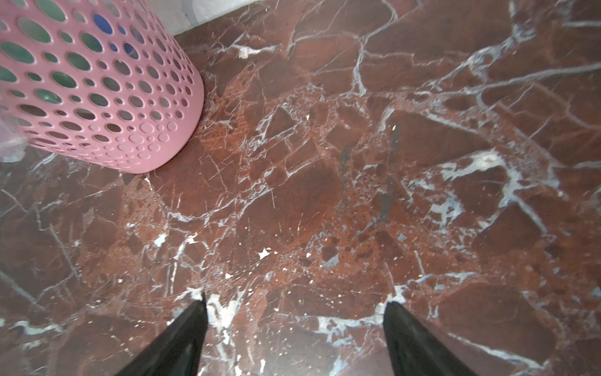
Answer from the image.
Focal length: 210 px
1. Determine the additional camera distance of the spot at <69, 188> over the spot at <247, 253>.
about 12.5 cm
2. In terms of distance from the camera, does the spot at <142, 191> exceed the spot at <81, 24>? Reply YES or NO.
YES
3. Tell me which of the spot at <365, 19> and the spot at <115, 62> is more distant from the lens.
the spot at <365, 19>
4. Does the spot at <484, 111> sit beyond the 10 cm mark from the camera? Reply YES or NO.
YES
5. Compute the norm of the vector from the spot at <115, 62> to the spot at <484, 111>.
about 36.7 cm
